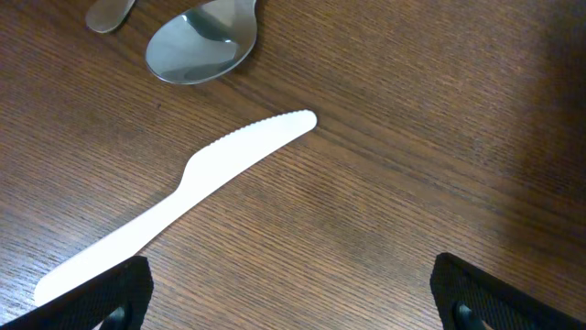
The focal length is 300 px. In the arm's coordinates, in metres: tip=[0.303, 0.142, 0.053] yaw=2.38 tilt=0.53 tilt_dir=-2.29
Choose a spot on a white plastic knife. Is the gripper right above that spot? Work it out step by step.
White plastic knife: at (233, 154)
Going straight down, the gripper lands at: (295, 237)
Error right in the image: about -0.034 m
Error up in the image: about 0.045 m
Image right, in the arm's axes = (cos(yaw), sin(yaw)) = (cos(2.38), sin(2.38)) = (-0.724, 0.690)
Image up, in the arm's axes = (-sin(yaw), cos(yaw)) = (-0.690, -0.724)
Move = error right * image right + error up * image up = -0.034 * (-0.724, 0.690) + 0.045 * (-0.690, -0.724) = (-0.006, -0.056) m
Goal = tip + move = (0.303, 0.142) + (-0.006, -0.056) = (0.297, 0.086) m
Distance to move = sqrt((-0.006)^2 + (-0.056)^2) = 0.056 m
Lined up (within 0.02 m)? 0.056 >= 0.02, so no
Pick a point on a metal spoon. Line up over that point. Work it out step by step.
Metal spoon: at (200, 45)
Going straight down, the gripper lands at: (295, 237)
Error right in the image: about -0.053 m
Error up in the image: about 0.103 m
Image right, in the arm's axes = (cos(yaw), sin(yaw)) = (cos(2.38), sin(2.38)) = (-0.724, 0.690)
Image up, in the arm's axes = (-sin(yaw), cos(yaw)) = (-0.690, -0.724)
Move = error right * image right + error up * image up = -0.053 * (-0.724, 0.690) + 0.103 * (-0.690, -0.724) = (-0.033, -0.111) m
Goal = tip + move = (0.303, 0.142) + (-0.033, -0.111) = (0.270, 0.031) m
Distance to move = sqrt((-0.033)^2 + (-0.111)^2) = 0.116 m
Lined up before moving (within 0.02 m)? 0.116 >= 0.02, so no
